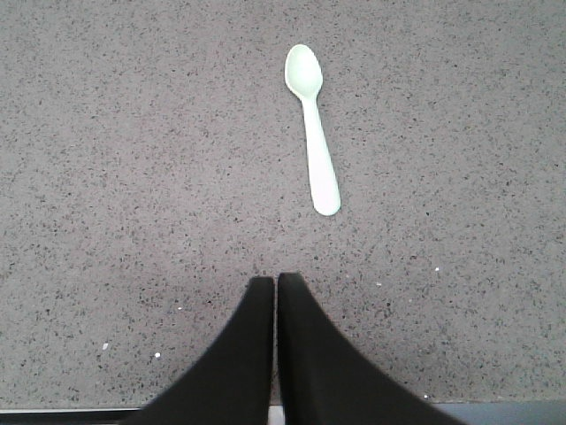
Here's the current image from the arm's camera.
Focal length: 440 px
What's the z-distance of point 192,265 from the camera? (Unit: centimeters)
Approx. 32.2 cm
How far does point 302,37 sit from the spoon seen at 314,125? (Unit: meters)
Approx. 0.103 m
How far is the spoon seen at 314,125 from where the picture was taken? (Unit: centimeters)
Approx. 36.0 cm
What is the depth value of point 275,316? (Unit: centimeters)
Approx. 11.2 cm
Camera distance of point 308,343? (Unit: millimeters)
Approx. 83 mm
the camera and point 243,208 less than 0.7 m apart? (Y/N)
Y
